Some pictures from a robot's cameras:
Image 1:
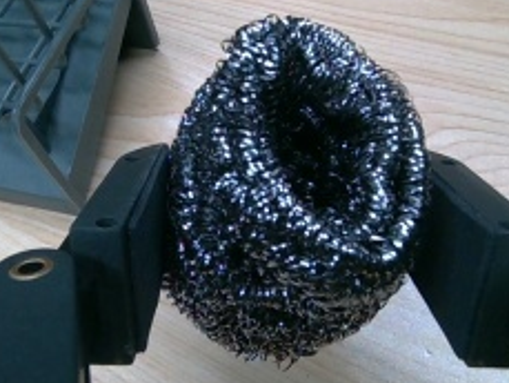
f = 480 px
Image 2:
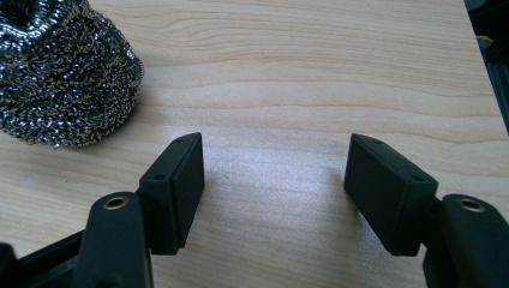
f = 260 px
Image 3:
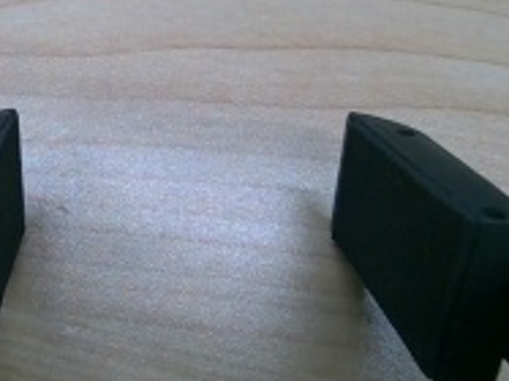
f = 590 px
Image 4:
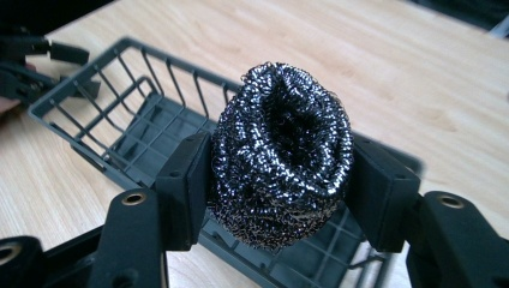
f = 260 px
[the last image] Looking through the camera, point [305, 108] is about 8.8 centimeters away.
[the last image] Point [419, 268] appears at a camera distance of 6.4 centimeters.
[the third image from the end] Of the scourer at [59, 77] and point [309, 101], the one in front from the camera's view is the scourer at [59, 77].
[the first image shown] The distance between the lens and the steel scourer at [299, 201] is 7.7 centimeters.
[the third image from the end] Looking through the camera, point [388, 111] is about 12.9 centimeters away.
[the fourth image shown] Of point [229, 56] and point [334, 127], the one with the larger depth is point [229, 56].
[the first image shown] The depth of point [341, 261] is 7.3 centimeters.
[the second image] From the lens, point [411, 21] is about 16.2 centimeters away.
